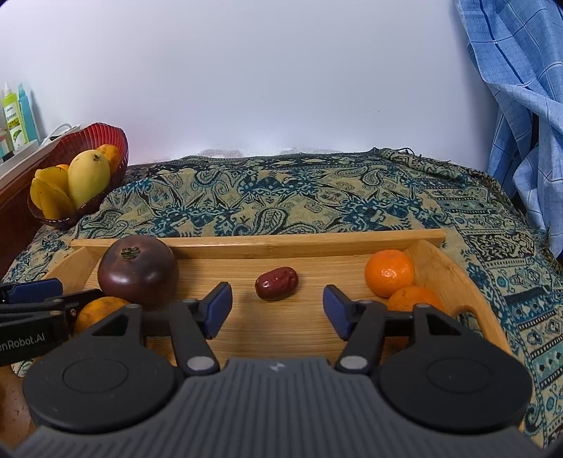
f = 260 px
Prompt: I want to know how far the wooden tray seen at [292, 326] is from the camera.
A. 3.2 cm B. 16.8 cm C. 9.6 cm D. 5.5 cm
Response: B

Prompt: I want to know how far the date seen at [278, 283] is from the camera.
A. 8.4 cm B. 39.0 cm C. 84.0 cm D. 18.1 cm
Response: D

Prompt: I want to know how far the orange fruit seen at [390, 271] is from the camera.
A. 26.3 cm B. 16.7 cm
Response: B

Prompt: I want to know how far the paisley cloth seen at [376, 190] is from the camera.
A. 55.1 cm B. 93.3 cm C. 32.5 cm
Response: C

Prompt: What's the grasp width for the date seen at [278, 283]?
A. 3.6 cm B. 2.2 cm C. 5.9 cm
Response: B

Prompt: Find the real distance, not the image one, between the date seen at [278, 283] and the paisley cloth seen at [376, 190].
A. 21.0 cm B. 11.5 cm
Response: A

